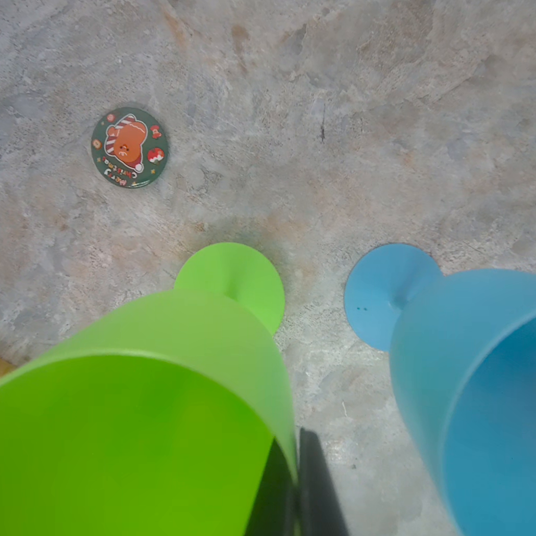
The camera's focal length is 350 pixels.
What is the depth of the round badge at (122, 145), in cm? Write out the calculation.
Real size ≈ 4.9 cm
Edges: (92, 136), (166, 159)
Size in pixels = sqrt((166 - 92)^2 + (159 - 136)^2) = 77 px
Depth = focal length * real size / size in pixels = 350 * 4.9 / 77 = 22.3 cm
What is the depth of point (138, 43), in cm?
23.4
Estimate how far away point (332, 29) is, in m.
0.24
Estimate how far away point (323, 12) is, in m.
0.24
